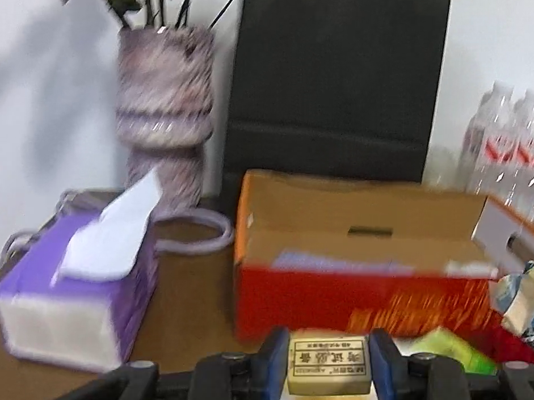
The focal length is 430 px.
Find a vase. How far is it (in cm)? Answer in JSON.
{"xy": [164, 120], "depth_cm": 46.2}
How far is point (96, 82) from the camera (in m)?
0.54
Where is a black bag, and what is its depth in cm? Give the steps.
Location: (333, 79)
Endpoints: (229, 86), (433, 116)
Size in pixels = √((433 - 229)² + (116 - 86)²) = 206 px
Actual size ≈ 24.9 cm
Distance from the camera = focal length × actual size / size in pixels = 430 × 24.9 / 206 = 52.0 cm
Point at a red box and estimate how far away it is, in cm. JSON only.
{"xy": [368, 307], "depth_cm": 32.5}
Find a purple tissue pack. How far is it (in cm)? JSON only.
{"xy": [75, 292], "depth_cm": 23.9}
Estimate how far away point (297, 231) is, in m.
0.53
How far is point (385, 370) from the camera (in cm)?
11.1
